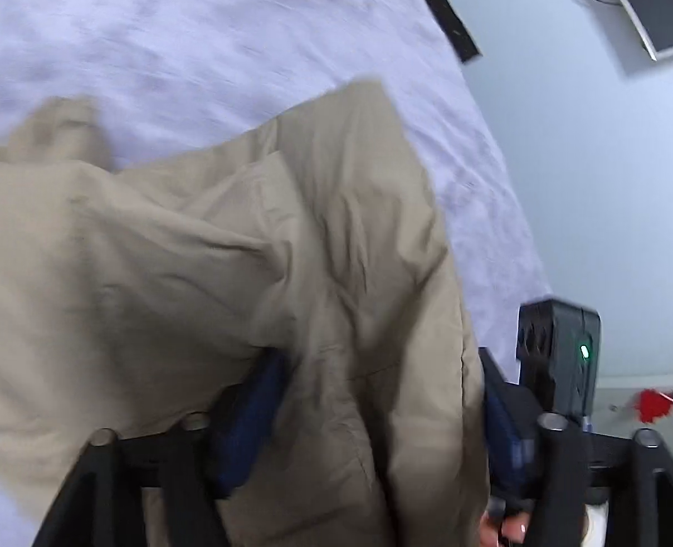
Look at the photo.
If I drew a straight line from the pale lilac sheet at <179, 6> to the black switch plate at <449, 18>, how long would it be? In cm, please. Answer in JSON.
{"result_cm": 115.2}
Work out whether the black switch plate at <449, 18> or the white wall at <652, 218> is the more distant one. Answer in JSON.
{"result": "black switch plate"}
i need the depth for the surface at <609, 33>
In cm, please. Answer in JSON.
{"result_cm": 60.1}
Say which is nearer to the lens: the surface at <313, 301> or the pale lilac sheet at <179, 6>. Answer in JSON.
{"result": "surface at <313, 301>"}
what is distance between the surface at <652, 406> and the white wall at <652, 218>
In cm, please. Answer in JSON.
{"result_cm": 88.9}
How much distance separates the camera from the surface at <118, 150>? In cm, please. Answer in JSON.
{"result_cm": 23.1}
